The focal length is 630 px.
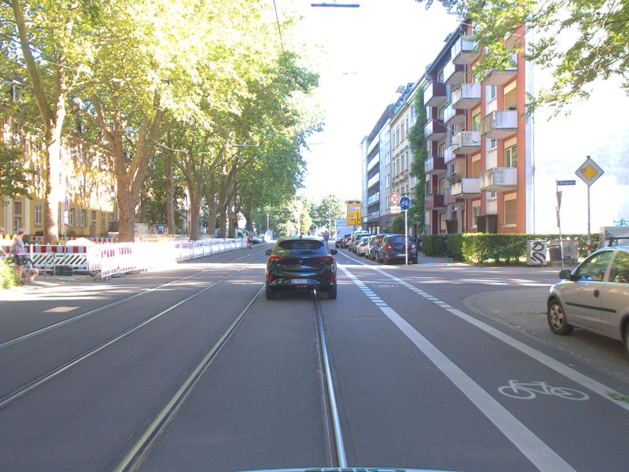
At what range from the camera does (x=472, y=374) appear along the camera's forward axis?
708 cm

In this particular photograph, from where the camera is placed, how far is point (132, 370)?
723 cm

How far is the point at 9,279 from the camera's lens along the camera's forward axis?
18.6 metres

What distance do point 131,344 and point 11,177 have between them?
34.4 metres

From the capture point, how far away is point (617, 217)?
101 feet

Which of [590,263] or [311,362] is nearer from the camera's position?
[311,362]

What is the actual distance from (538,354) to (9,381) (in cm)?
646

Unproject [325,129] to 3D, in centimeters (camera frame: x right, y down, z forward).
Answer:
(130, -1168, 7281)

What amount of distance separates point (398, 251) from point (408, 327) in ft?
70.1

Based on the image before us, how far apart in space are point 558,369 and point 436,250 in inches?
1242

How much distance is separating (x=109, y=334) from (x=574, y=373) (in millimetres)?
6673

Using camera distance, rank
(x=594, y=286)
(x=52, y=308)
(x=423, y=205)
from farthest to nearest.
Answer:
(x=423, y=205) > (x=52, y=308) > (x=594, y=286)

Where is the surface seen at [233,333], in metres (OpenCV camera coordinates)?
(-1.28, 1.47, 10.07)

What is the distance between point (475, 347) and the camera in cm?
880

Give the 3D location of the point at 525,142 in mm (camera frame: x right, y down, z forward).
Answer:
(10314, -4373, 30918)

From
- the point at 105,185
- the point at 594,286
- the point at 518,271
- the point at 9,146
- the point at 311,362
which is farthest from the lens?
the point at 105,185

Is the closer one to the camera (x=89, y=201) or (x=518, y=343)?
(x=518, y=343)

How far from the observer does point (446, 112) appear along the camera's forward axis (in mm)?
45032

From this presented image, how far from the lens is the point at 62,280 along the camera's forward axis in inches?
871

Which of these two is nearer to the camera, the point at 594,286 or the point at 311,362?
the point at 311,362

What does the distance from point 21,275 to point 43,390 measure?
587 inches

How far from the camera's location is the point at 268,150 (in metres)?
68.3

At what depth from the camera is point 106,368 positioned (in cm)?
735
